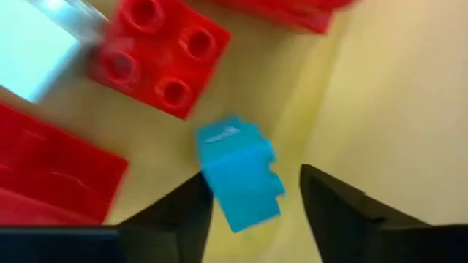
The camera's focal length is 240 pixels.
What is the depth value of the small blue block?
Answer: 0.080m.
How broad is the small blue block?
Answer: 0.024m.
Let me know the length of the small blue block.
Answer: 0.044m.
